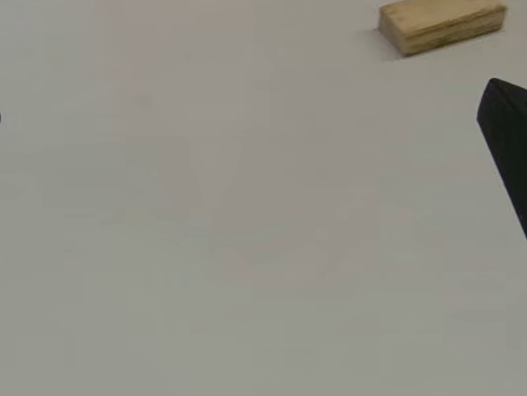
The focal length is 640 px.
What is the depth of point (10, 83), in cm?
37.9
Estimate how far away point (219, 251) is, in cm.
27.7
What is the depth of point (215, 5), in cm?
40.9
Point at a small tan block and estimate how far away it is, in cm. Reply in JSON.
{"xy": [451, 15], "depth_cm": 34.7}
